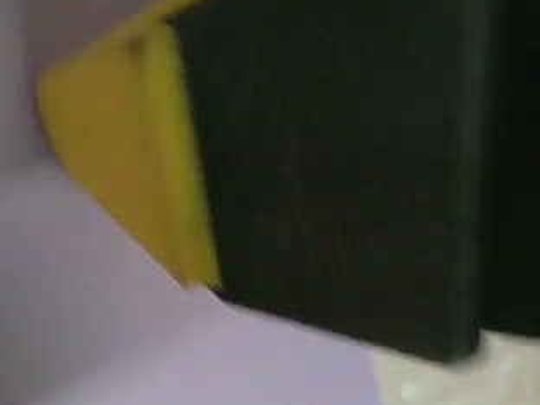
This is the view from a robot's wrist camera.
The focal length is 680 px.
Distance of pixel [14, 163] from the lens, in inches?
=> About 4.1 in from the camera.
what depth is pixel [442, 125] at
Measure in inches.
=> Looks like 2.8 in.
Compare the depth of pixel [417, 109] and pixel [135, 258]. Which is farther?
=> Pixel [135, 258].
